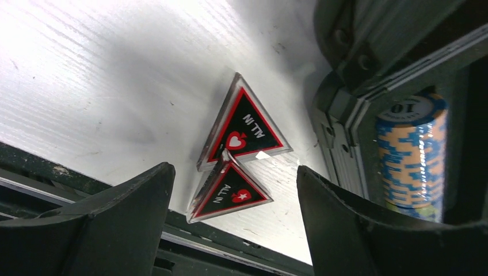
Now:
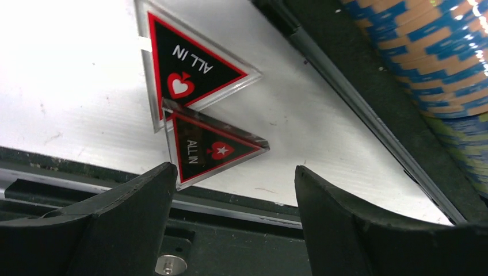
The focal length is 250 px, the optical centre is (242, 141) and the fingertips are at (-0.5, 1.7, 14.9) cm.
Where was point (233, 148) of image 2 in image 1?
[251, 195]
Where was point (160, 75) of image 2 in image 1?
[226, 129]
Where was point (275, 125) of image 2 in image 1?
[280, 182]
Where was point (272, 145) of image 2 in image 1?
[274, 198]
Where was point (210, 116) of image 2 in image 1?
[246, 168]
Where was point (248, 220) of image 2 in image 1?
[218, 256]
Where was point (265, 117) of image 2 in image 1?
[276, 176]
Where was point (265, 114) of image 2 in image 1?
[277, 173]
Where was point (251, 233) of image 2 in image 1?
[222, 268]
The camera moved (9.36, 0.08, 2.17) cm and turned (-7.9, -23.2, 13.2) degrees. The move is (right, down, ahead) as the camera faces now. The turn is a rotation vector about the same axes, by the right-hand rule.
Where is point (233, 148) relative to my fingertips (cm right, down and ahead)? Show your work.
Match in image 1: (251, 195)
Lens distortion: small
Corrected for the turn = (251, 195) rotated by (7.9, 23.2, -13.2) degrees = (368, 147)
Disparity in x = 368 - 233 = 135 px
Pixels from centre = 368 - 242 = 126 px
Depth = (focal length * move right - pixels from centre * move ahead) / disparity = (250 * 9.36 - 126 * 2.17) / 135 = (2340 - 273.42) / 135 = 2066.58 / 135 = 15.3 cm
Right of the camera = (x - centre x) * depth / focal length = (233 - 242) * 15.3 / 250 = -0.6 cm
Down from the camera = (y - centre y) * depth / focal length = (148 - 141) * 15.3 / 250 = 0.4 cm
Offset = (right, down, depth) - fingertips = (-0.6, 0.4, 15.3) - (-0.5, 1.7, 14.9) = (-0.1, -1.3, 0.4) cm
Between the fingers? maybe
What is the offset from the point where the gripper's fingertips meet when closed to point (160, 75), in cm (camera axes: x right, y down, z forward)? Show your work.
Match in image 1: (226, 129)
Lens distortion: small
Corrected for the turn = (226, 129) rotated by (7.9, 23.2, -13.2) degrees = (324, 84)
Disparity in x = 324 - 160 = 164 px
Pixels from centre = 324 - 242 = 82 px
Depth = (focal length * move right - pixels from centre * move ahead) / disparity = (250 * 9.36 - 82 * 2.17) / 164 = (2340 - 177.94) / 164 = 2162.06 / 164 = 13.2 cm
Right of the camera = (x - centre x) * depth / focal length = (160 - 242) * 13.2 / 250 = -4.3 cm
Down from the camera = (y - centre y) * depth / focal length = (75 - 141) * 13.2 / 250 = -3.5 cm
Offset = (right, down, depth) - fingertips = (-4.3, -3.5, 13.2) - (-0.5, 1.7, 14.9) = (-3.8, -5.2, -1.7) cm
Between the fingers? no
